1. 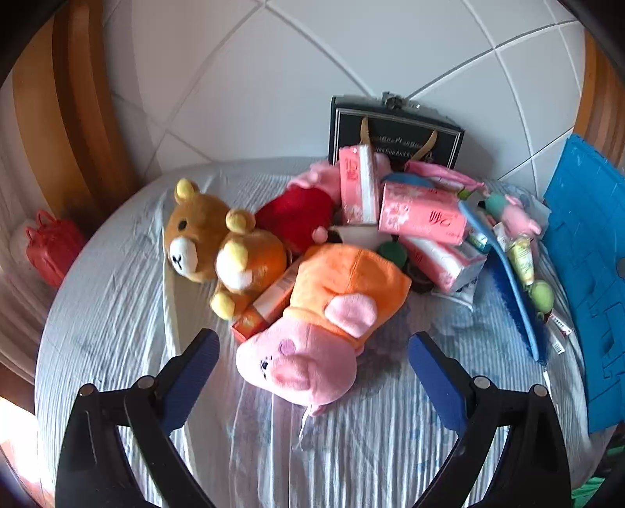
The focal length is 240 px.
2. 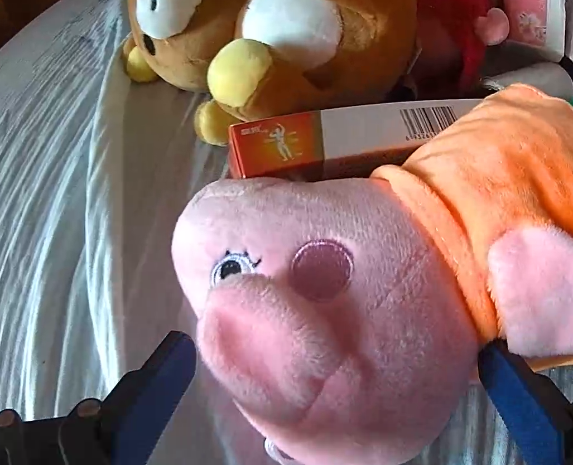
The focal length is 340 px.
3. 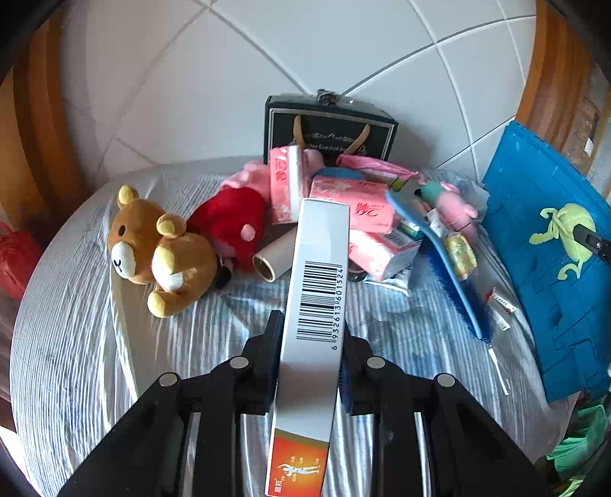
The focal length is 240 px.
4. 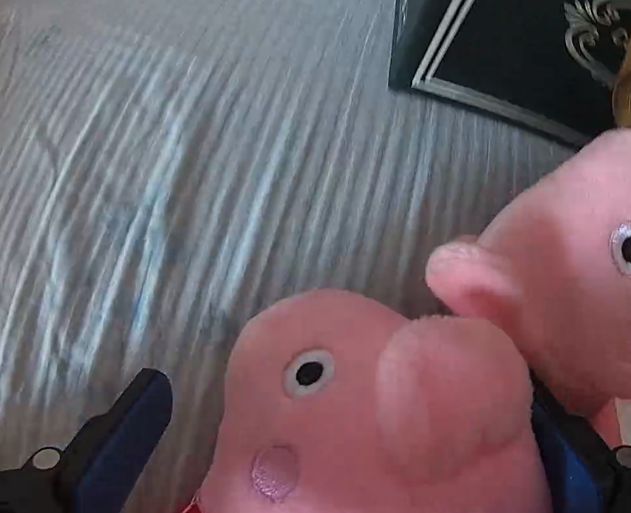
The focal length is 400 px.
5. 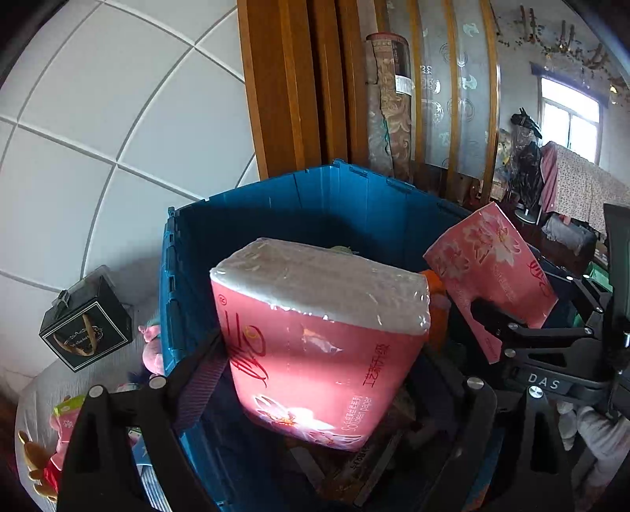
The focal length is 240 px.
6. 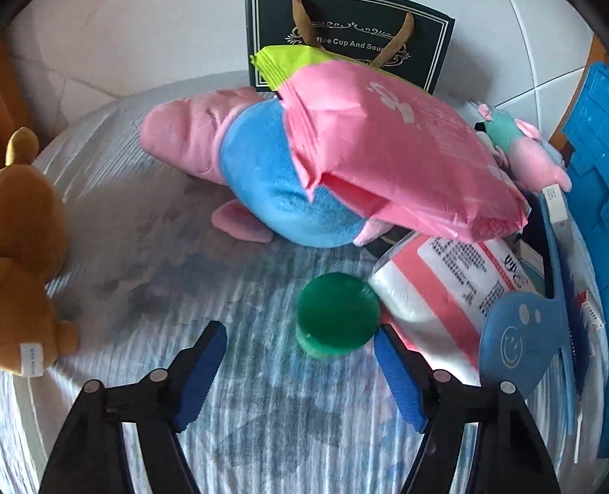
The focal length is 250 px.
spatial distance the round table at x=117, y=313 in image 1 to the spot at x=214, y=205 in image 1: 23.1 centimetres
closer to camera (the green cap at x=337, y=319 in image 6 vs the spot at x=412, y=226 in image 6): the spot at x=412, y=226 in image 6
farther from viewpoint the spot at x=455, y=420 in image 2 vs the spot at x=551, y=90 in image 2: the spot at x=551, y=90 in image 2
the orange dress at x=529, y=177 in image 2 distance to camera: 7.6 centimetres
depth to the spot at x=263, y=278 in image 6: 15.7 centimetres
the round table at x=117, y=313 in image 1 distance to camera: 27.1 centimetres
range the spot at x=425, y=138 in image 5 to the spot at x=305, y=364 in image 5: 145.9 centimetres
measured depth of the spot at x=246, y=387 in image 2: 7.5 centimetres
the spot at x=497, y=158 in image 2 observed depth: 8.0 centimetres
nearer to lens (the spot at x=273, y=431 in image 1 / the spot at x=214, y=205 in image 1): the spot at x=273, y=431 in image 1
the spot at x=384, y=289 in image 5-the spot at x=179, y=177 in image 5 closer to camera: the spot at x=384, y=289 in image 5
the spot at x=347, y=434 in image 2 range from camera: 7.2 centimetres
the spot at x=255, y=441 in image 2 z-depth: 10.0 centimetres
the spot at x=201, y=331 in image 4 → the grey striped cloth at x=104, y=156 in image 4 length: 9.9 centimetres
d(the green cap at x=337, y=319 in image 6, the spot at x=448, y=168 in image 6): 8.1 centimetres
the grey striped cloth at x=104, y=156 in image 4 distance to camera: 17.4 centimetres
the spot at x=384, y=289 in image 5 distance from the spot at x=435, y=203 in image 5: 31.1 centimetres
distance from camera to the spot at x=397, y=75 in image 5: 80.1 centimetres
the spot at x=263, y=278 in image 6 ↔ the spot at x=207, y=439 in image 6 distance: 10.8 centimetres
